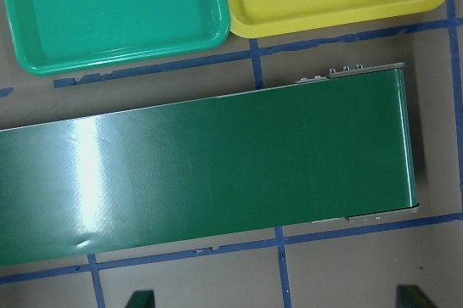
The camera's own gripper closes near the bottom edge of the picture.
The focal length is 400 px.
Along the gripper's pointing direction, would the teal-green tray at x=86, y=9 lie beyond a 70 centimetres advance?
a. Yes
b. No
b
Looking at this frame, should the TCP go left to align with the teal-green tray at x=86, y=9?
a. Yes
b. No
a
